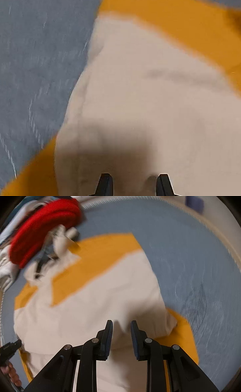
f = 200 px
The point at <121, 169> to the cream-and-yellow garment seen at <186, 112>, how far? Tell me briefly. roughly 7.0 cm
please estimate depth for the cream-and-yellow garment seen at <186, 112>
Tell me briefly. 16.1 cm or so.
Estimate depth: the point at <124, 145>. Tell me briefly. Looks like 14.4 cm.
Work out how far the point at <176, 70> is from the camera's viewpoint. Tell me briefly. 16.5 cm.
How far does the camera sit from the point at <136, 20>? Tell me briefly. About 18.2 cm from the camera.
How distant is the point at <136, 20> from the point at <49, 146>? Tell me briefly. Best guess: 13.4 cm.
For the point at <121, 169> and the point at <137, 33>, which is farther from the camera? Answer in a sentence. The point at <137, 33> is further away.
